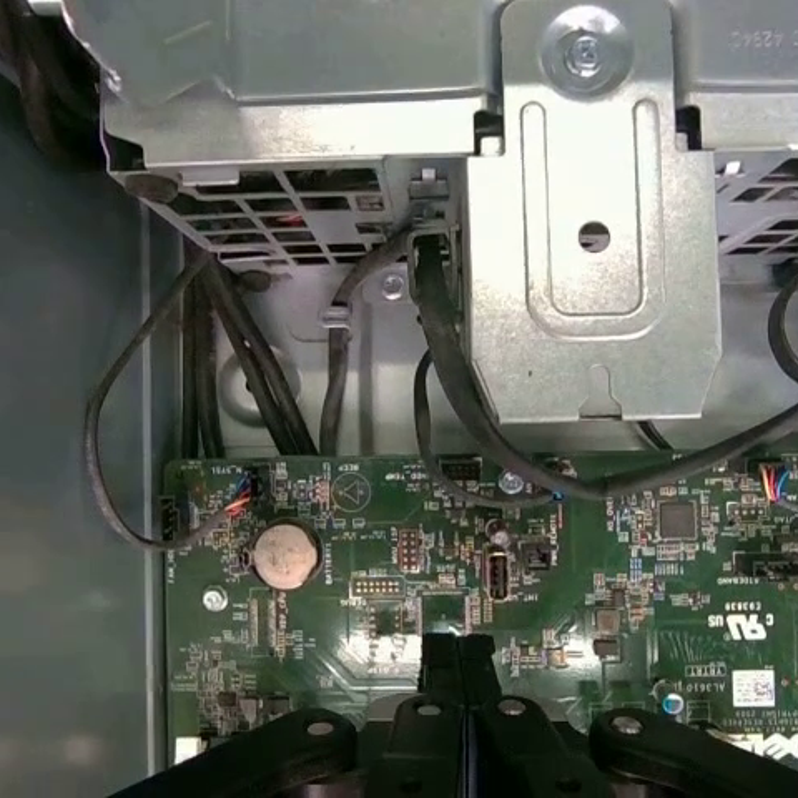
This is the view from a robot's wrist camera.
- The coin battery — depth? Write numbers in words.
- two hundred two millimetres
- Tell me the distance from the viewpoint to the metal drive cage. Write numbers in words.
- one hundred twenty-seven millimetres
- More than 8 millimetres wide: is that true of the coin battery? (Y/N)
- Y
